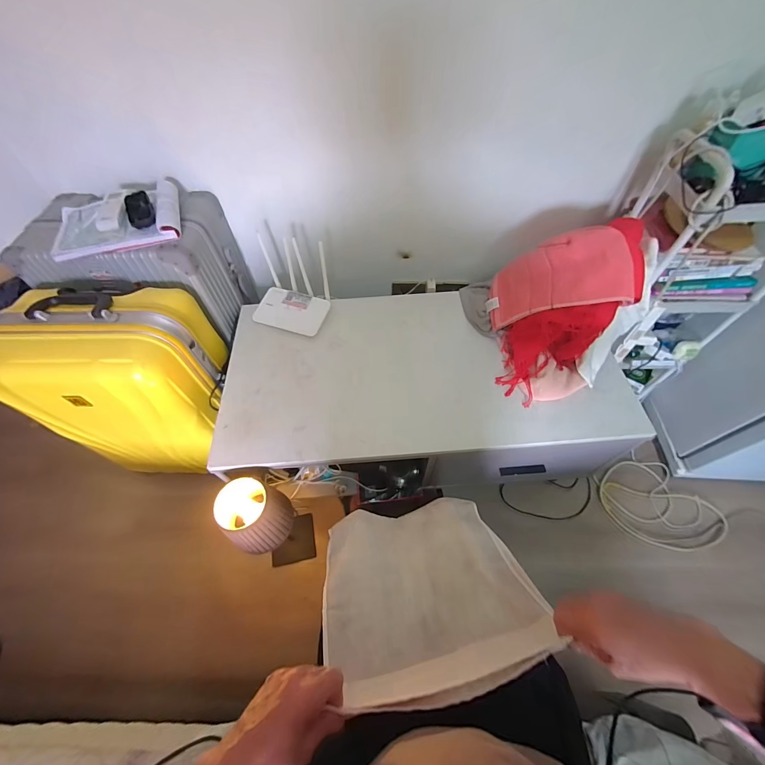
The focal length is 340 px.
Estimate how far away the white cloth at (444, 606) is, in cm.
55.6
